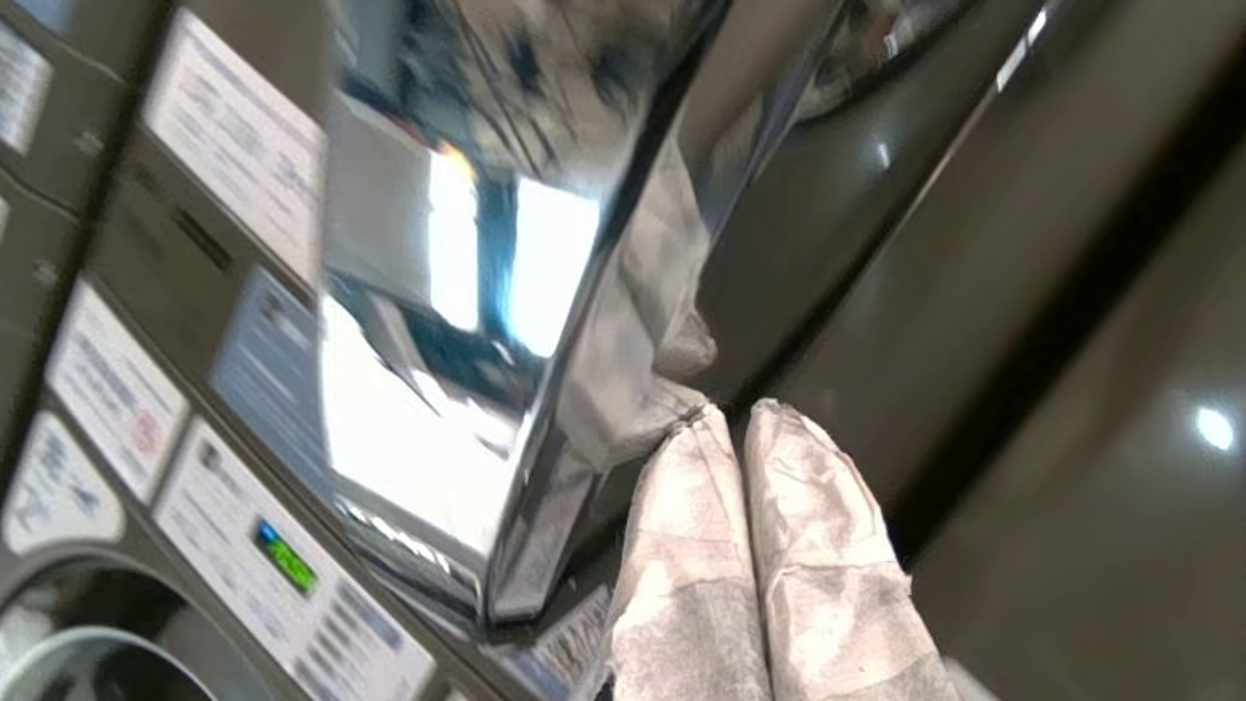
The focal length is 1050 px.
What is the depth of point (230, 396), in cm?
77.6
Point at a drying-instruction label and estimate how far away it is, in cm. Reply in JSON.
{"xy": [360, 666], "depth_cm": 74.0}
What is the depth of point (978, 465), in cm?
52.8
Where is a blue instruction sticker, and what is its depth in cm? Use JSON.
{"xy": [267, 364], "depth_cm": 75.2}
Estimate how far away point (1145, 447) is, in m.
0.465
